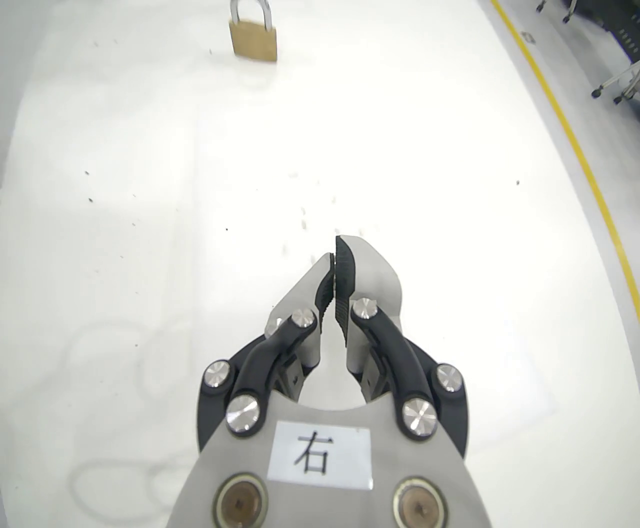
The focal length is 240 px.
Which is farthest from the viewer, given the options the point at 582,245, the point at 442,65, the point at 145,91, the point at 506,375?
the point at 442,65

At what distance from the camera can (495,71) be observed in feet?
0.954

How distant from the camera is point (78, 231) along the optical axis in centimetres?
17.7

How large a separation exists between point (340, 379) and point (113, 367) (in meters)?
0.161

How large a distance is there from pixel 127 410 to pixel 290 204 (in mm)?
191

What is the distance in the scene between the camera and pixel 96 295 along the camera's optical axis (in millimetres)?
166

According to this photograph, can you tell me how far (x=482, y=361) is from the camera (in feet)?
0.626

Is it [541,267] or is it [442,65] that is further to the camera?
[442,65]

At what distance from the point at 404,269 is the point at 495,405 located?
13.2 cm

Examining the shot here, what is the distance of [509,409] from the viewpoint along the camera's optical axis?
18.4 cm

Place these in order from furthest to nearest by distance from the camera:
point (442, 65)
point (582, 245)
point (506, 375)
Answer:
1. point (442, 65)
2. point (582, 245)
3. point (506, 375)

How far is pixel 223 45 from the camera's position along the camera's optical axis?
243 millimetres

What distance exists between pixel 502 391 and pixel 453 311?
0.252 ft

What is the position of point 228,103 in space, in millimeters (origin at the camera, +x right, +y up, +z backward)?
(-90, 142, -223)

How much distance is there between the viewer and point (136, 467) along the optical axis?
14.1 centimetres

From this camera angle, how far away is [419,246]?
209 millimetres

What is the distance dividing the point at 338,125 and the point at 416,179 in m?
0.093

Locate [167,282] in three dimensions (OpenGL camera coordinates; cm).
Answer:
(-11.6, -2.4, -17.4)

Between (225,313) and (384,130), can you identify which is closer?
(225,313)

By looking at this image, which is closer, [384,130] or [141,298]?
[141,298]

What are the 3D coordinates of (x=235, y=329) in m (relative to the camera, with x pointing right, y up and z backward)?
(-0.063, -0.057, -0.172)

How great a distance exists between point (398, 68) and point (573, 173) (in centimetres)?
184.0

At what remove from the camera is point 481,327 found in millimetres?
199
